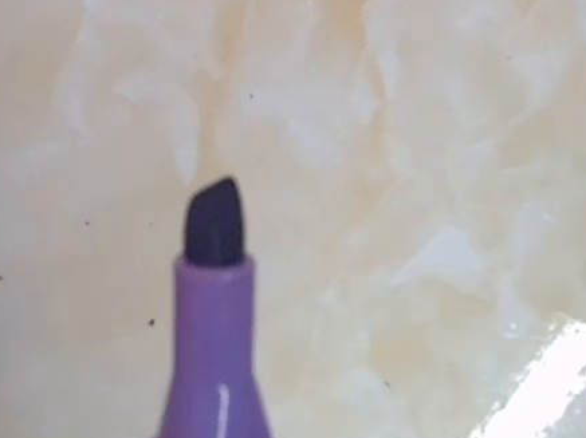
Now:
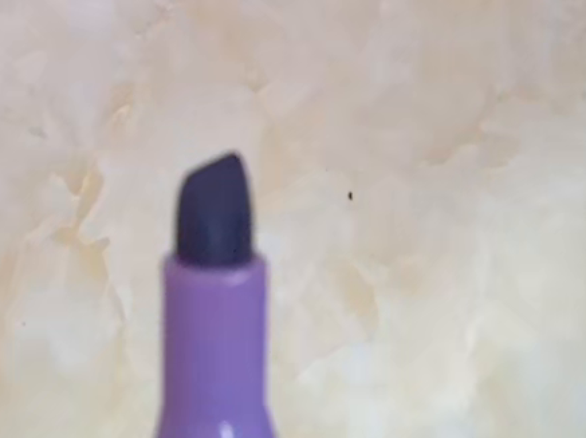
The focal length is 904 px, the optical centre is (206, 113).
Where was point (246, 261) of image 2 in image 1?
moved
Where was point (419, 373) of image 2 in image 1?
out of view
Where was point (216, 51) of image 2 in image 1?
out of view
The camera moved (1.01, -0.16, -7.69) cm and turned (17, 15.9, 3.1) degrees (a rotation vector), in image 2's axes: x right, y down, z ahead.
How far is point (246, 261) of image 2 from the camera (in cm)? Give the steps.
Same point in image 1: it moved, so can't triangulate
Depth ≈ 6.3 cm
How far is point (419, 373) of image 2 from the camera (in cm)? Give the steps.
Same point in image 1: out of view, so can't triangulate
Depth ≈ 31.3 cm
